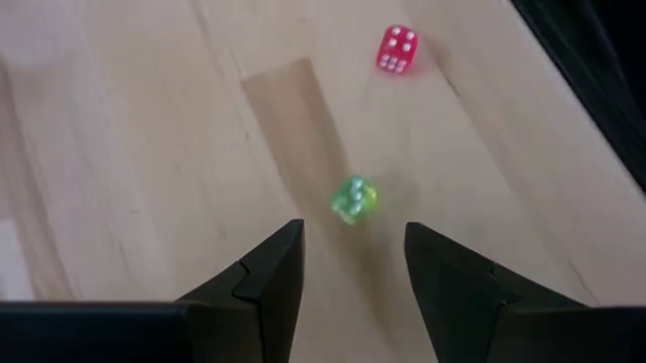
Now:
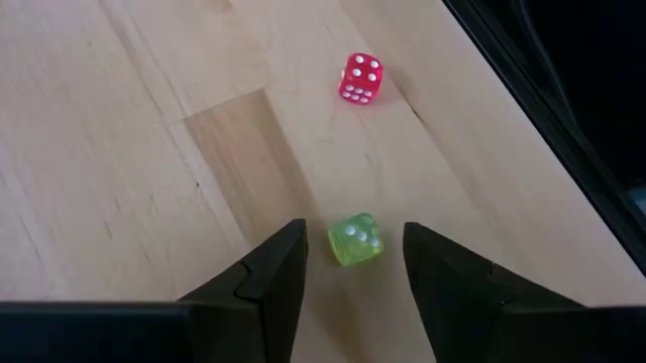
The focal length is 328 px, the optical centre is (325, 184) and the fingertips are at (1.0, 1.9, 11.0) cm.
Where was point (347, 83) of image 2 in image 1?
[383, 53]
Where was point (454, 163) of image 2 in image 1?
[485, 134]
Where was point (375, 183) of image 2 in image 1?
[404, 147]
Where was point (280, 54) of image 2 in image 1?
[325, 27]
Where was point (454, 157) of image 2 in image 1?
[484, 128]
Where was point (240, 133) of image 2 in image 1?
[287, 97]
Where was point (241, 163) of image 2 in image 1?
[285, 122]
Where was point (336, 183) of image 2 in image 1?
[367, 145]
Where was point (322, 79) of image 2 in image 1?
[362, 48]
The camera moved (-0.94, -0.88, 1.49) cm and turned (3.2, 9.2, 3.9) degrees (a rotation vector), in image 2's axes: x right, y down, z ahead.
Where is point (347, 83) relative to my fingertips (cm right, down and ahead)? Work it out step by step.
Match in image 1: (383, 53)
Lens distortion: small
Corrected for the turn = (383, 53) rotated by (-3.2, -9.2, -3.9) degrees = (321, 74)
Parallax in x = 321 - 347 = -26 px
Pixels from centre = 321 - 325 = -4 px
Depth = (focal length * move right - pixels from centre * move ahead) / parallax = (328 * (-0.94) - (-4) * 1.49) / (-26) = (-308.32 - (-5.96)) / (-26) = -302.36 / (-26) = 11.6 cm
Right of the camera = (x - centre x) * depth / focal length = (347 - 325) * 11.6 / 328 = 0.8 cm
Down from the camera = (y - centre y) * depth / focal length = (83 - 184) * 11.6 / 328 = -3.6 cm
Offset = (right, down, depth) - fingertips = (0.8, -3.6, 11.6) - (1.0, 1.9, 11.0) = (-0.2, -5.5, 0.6) cm
Between the fingers? no
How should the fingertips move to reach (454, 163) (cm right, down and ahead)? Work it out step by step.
Match in image 1: (485, 134)
Lens distortion: small
Corrected for the turn = (485, 134) rotated by (-3.2, -9.2, -3.9) degrees = (420, 147)
Parallax in x = 420 - 454 = -34 px
Pixels from centre = 420 - 325 = 95 px
Depth = (focal length * move right - pixels from centre * move ahead) / parallax = (328 * (-0.94) - 95 * 1.49) / (-34) = (-308.32 - 141.55) / (-34) = -449.87 / (-34) = 13.2 cm
Right of the camera = (x - centre x) * depth / focal length = (454 - 325) * 13.2 / 328 = 5.2 cm
Down from the camera = (y - centre y) * depth / focal length = (163 - 184) * 13.2 / 328 = -0.8 cm
Offset = (right, down, depth) - fingertips = (5.2, -0.8, 13.2) - (1.0, 1.9, 11.0) = (4.2, -2.7, 2.2) cm
Between the fingers? no
